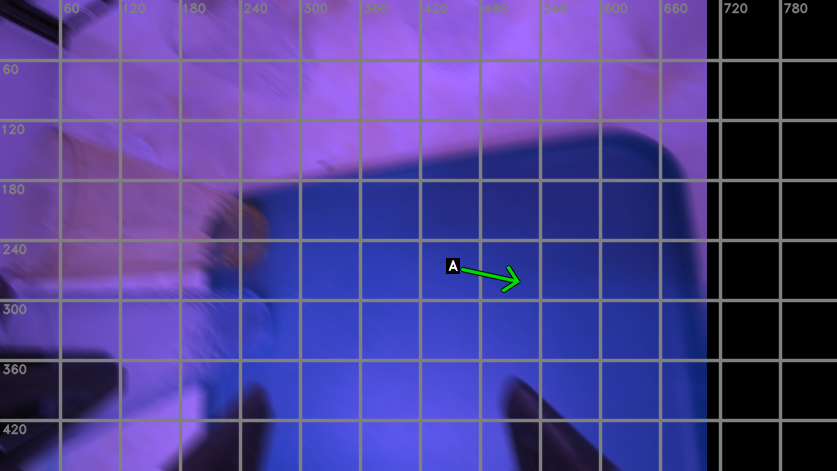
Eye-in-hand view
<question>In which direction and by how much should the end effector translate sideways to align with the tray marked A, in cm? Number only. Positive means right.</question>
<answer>+8.8</answer>
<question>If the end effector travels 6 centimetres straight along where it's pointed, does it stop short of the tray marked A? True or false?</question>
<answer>True.</answer>
